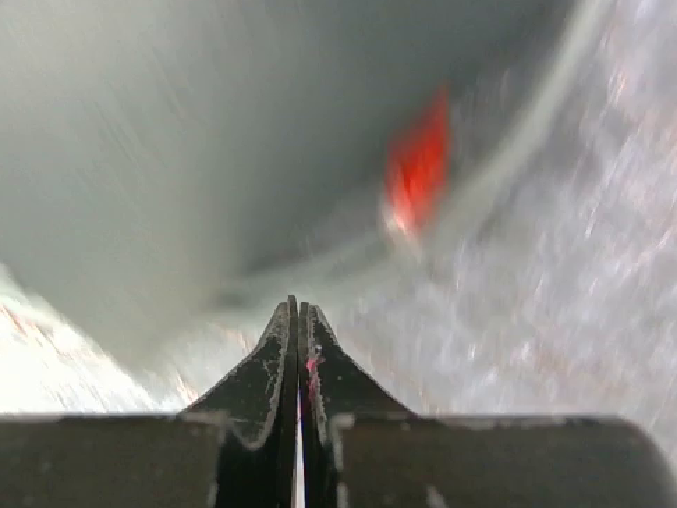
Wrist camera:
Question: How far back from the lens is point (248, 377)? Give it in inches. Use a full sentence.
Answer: The z-distance from the camera to point (248, 377) is 3.7 inches.

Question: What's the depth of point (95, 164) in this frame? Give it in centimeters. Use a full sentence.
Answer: The camera is separated from point (95, 164) by 16.3 centimeters.

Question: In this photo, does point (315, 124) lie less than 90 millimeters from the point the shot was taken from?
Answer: No

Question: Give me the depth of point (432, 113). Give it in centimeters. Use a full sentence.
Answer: In camera coordinates, point (432, 113) has a depth of 16.8 centimeters.

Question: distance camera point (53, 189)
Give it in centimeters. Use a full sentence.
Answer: Point (53, 189) lies at roughly 16.5 centimeters from the camera.

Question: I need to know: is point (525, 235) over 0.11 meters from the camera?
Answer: Yes

